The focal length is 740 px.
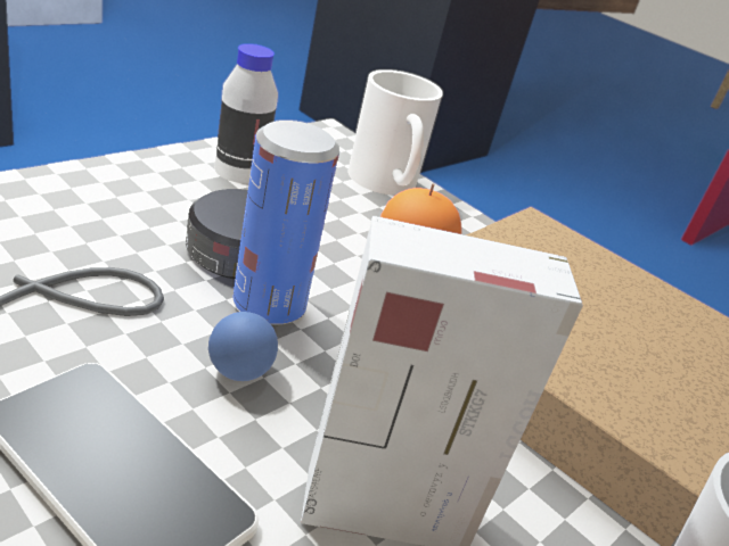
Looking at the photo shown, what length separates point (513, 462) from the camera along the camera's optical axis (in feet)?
1.484

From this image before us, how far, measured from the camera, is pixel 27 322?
1.519ft

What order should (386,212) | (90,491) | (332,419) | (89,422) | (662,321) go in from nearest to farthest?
(332,419)
(90,491)
(89,422)
(662,321)
(386,212)

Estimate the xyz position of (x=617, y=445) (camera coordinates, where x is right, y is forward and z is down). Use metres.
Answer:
(0.145, 0.421, 0.099)

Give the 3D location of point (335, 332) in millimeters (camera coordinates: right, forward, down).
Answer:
(-21, 521, 42)

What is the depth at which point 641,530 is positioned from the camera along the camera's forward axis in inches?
16.82

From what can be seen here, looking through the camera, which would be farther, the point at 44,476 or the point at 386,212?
the point at 386,212

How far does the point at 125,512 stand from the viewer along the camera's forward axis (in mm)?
357

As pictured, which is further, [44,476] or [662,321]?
[662,321]

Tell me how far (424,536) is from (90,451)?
179 millimetres

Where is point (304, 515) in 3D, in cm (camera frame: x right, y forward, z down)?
(-3.1, 37.9, 12.5)

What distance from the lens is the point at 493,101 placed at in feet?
7.519

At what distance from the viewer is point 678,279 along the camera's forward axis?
2014 mm

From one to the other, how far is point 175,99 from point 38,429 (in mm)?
2049

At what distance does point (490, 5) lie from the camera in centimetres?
201.6

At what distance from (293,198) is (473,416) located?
0.612 feet

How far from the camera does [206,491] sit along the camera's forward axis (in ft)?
1.236

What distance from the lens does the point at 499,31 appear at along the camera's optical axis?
83.13 inches

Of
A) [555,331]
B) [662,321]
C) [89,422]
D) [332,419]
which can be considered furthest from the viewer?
[662,321]

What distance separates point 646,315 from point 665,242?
1.791m

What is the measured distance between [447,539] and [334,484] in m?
0.070

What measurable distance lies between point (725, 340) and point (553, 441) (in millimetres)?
177
